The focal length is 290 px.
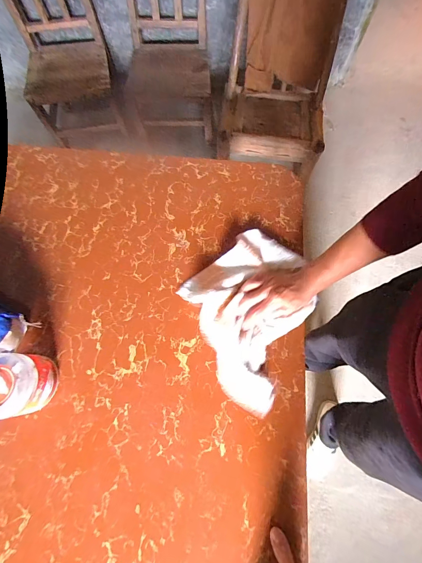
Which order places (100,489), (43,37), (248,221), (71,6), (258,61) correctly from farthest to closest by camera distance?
(43,37) → (71,6) → (258,61) → (248,221) → (100,489)

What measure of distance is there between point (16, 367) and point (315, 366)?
2.458 feet

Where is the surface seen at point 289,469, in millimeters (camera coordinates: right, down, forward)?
(118, 277, 461)

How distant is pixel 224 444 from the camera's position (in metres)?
0.475

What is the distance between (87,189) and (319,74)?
953 mm

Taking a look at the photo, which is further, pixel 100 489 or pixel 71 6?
pixel 71 6

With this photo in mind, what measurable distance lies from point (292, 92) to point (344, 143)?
1.549 feet

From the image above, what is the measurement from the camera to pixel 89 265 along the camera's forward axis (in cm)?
56.1

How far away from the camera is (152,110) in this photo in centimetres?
117.8

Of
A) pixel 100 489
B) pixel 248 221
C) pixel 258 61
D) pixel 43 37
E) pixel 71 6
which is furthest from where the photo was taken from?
pixel 43 37

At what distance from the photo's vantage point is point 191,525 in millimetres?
449

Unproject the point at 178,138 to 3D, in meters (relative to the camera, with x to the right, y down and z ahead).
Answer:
(-0.157, -0.697, 1.328)

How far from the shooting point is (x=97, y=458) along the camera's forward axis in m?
0.475

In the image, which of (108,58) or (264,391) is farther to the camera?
(108,58)

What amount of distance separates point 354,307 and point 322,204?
89.6 cm

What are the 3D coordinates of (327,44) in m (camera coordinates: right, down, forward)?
(0.404, -0.822, 0.902)

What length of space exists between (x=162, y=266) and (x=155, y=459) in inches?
12.15

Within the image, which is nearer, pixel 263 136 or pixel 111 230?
pixel 111 230

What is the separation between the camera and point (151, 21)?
1078 millimetres

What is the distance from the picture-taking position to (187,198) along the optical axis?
23.50 inches

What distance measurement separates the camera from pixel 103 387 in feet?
1.649

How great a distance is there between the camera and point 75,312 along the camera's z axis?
53.9 cm

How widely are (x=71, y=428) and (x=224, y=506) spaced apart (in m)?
0.259
